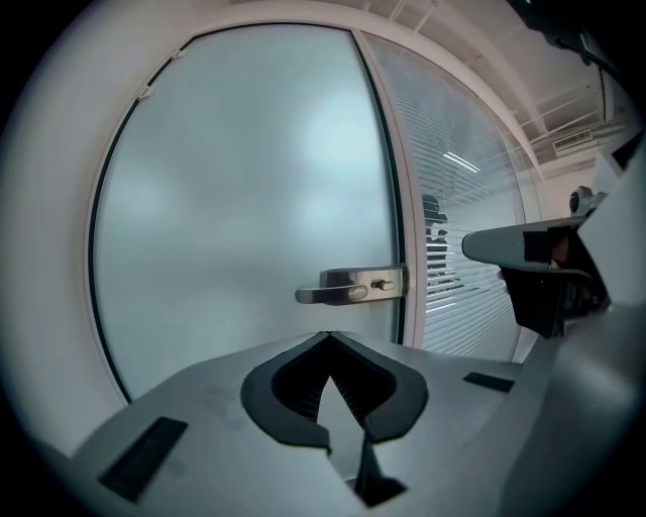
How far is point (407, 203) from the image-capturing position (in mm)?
300

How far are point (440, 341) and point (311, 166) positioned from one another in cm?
58.2

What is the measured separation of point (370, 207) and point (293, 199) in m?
0.16

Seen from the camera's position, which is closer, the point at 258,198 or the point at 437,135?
the point at 258,198

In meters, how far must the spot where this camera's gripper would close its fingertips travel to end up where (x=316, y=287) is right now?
0.18

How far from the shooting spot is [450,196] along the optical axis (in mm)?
372

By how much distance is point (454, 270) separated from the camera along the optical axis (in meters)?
0.37

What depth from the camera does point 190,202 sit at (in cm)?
23.6

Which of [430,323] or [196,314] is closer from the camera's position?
[196,314]

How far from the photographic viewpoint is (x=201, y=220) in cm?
24.3

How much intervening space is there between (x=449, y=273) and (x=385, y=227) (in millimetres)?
250

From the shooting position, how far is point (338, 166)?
0.968 feet

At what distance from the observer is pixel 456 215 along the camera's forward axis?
375mm

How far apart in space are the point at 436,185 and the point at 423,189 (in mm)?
67

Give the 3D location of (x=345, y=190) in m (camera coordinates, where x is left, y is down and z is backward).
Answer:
(-0.041, -0.140, -0.298)

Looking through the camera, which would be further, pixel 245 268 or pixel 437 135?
pixel 437 135

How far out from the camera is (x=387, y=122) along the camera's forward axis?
304mm

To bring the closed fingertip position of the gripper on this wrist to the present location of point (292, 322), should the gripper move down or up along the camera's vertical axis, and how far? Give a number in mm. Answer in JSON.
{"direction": "down", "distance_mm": 71}

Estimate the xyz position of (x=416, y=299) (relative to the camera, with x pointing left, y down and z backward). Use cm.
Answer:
(-20.0, 9.2, -30.4)

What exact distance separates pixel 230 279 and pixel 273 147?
277 millimetres

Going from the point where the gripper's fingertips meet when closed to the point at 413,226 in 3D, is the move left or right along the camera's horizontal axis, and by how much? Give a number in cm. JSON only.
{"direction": "right", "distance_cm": 18.1}

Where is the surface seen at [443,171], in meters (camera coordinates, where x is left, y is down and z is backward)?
(-0.368, -0.273, -0.370)

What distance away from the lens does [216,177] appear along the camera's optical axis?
0.25 metres

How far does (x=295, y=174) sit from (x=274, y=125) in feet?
0.45

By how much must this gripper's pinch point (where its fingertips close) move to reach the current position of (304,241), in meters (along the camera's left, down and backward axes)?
(0.049, -0.084, -0.173)
